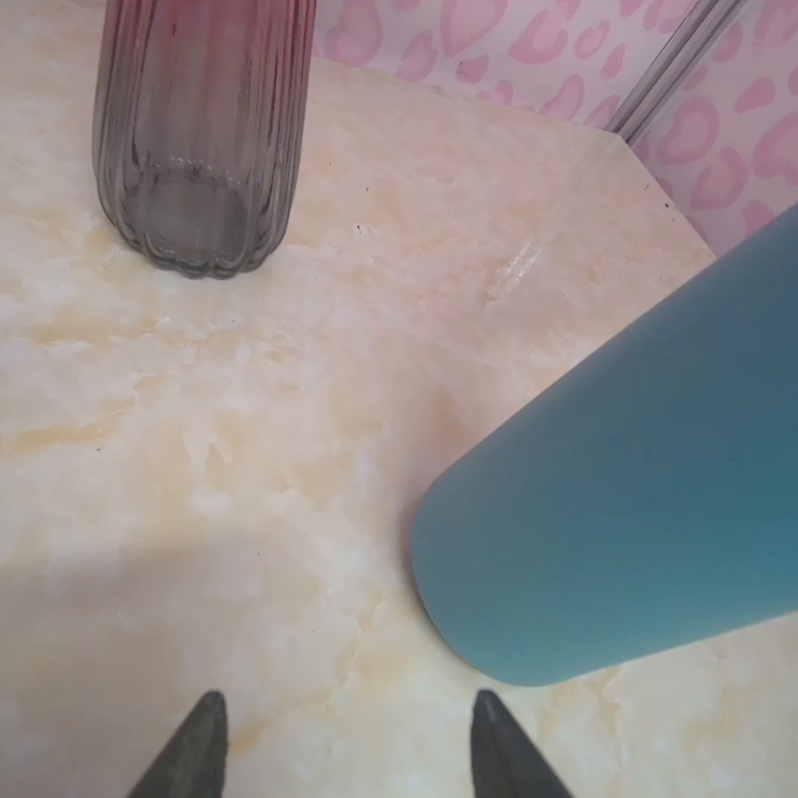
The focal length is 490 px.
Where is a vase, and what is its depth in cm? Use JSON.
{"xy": [205, 65], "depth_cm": 19.1}
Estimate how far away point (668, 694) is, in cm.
24.7
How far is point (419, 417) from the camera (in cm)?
27.7
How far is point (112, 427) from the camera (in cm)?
21.3
